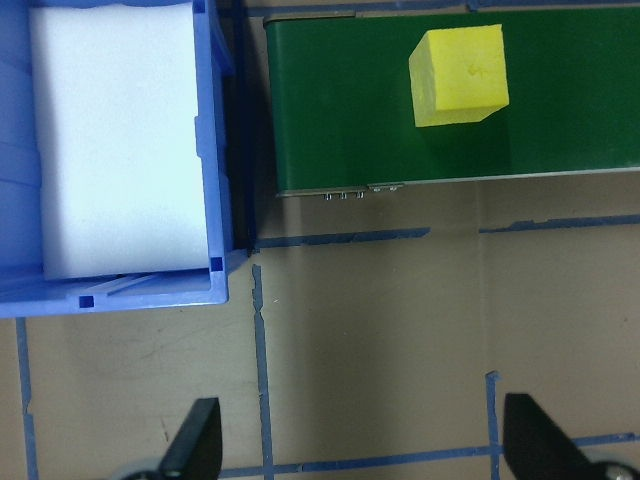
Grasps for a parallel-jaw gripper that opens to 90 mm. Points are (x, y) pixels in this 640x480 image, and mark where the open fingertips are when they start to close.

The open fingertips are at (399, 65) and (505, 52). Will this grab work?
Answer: Yes

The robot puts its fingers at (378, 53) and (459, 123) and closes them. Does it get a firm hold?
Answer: No

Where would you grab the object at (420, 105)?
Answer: [[401, 79], [507, 65]]

